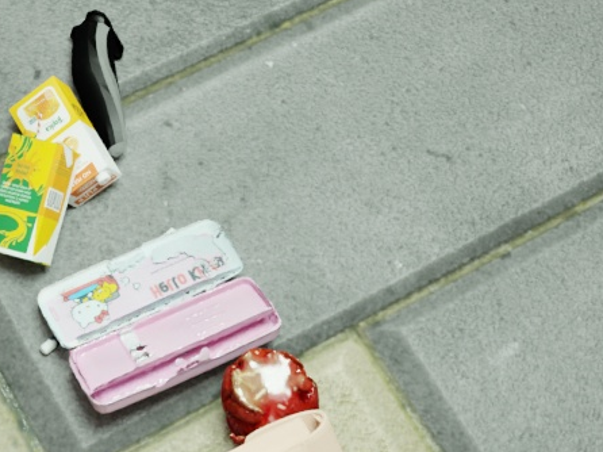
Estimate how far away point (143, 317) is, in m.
1.173
